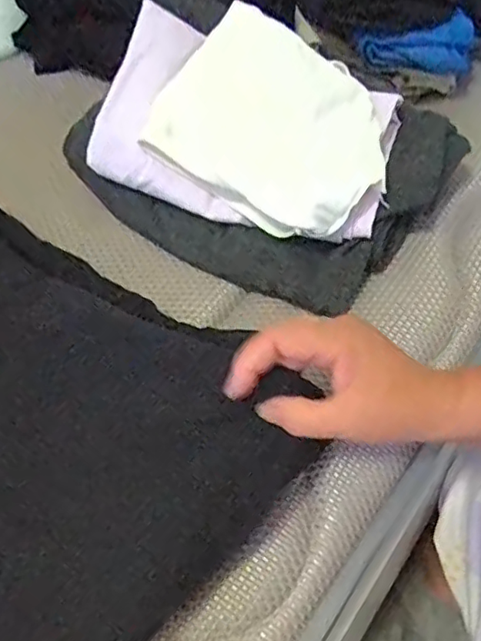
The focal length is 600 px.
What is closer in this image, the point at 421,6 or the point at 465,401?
the point at 465,401

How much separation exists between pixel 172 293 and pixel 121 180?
9.3 centimetres

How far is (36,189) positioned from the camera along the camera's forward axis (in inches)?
22.16

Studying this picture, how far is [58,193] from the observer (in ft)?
1.833

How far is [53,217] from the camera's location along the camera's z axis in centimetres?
55.0

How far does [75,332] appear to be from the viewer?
44.1cm

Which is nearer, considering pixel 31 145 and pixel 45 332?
pixel 45 332

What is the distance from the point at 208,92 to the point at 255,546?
32.9 cm

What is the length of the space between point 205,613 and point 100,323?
0.683 ft

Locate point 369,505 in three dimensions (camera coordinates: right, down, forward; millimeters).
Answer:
(86, 125, 381)

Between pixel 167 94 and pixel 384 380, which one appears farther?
pixel 167 94

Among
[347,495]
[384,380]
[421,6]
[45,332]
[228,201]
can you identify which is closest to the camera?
[384,380]

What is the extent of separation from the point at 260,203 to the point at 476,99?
27.0 cm

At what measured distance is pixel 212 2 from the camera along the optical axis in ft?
1.773

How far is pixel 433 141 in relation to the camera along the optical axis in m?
0.486

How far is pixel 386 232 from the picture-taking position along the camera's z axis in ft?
1.536

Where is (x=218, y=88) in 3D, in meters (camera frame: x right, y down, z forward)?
(-0.009, -0.163, 0.489)

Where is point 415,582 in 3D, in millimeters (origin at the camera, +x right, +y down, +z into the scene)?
(247, 371, 774)

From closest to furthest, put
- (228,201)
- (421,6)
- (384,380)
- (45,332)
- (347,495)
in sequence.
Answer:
1. (384,380)
2. (347,495)
3. (45,332)
4. (228,201)
5. (421,6)

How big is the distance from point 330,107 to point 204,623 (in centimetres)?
36.8

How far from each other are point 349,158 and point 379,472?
22.5 cm

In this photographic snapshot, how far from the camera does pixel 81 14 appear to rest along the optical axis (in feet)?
2.054

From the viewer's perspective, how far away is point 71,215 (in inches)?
21.60
